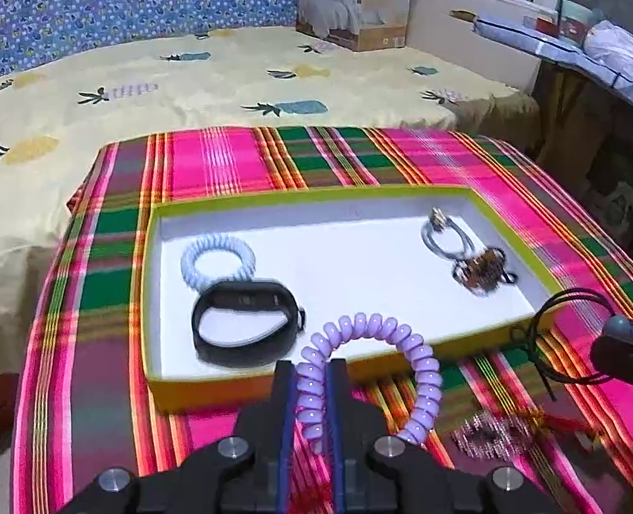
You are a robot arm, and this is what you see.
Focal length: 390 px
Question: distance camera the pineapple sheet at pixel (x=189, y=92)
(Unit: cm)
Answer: 78.6 cm from the camera.

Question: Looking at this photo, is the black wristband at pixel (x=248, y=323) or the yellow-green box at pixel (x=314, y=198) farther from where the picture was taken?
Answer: The yellow-green box is further away.

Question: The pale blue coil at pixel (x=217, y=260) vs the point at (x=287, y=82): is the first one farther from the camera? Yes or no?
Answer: no

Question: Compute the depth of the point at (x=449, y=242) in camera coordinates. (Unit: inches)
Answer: Somewhere near 12.7 in.

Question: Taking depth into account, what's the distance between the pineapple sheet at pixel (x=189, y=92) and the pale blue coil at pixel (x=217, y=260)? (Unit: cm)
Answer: Looks like 67.3 cm.

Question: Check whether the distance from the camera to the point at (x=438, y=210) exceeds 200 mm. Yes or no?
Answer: yes

